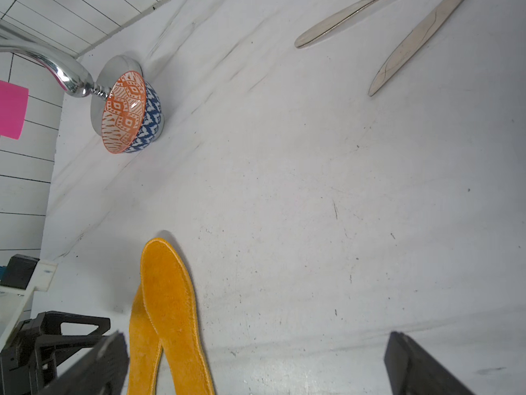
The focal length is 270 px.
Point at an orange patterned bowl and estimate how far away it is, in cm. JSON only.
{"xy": [124, 130], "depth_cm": 44.9}
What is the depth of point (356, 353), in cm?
23.1
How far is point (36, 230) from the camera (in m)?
0.705
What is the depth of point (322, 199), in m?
0.265
